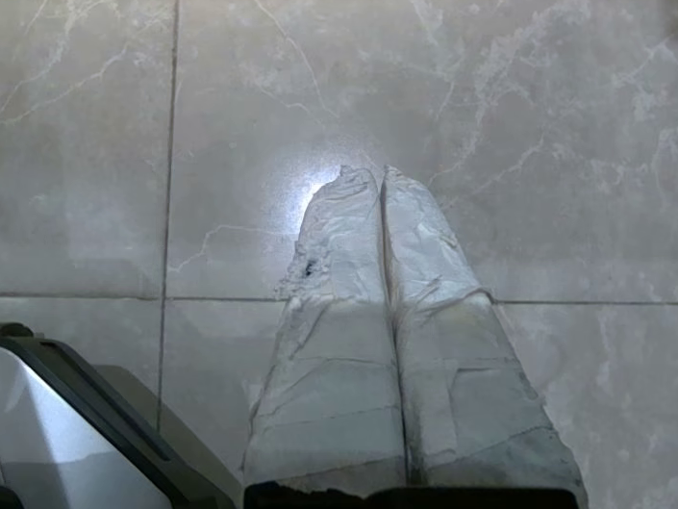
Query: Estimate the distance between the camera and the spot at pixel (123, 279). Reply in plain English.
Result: Its depth is about 61.4 cm.
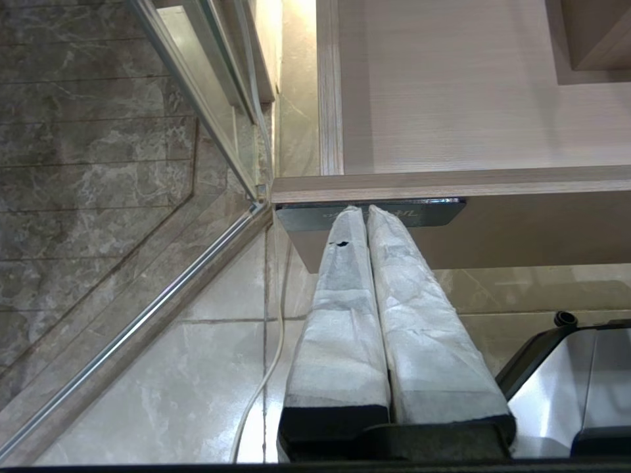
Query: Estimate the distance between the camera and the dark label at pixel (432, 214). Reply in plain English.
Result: Its depth is about 22.2 cm.
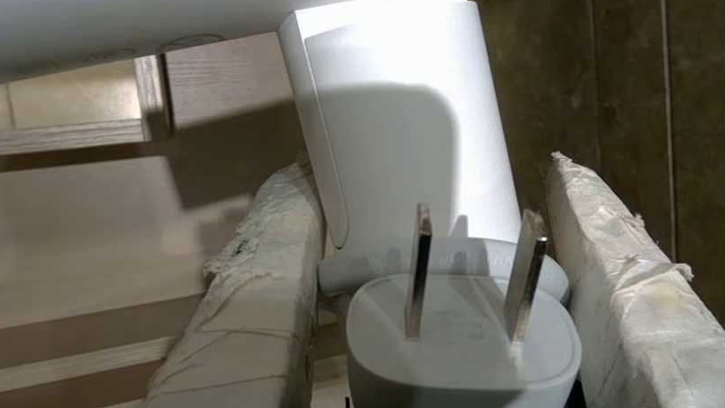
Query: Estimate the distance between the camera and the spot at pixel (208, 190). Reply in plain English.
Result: Its depth is about 59.2 cm.
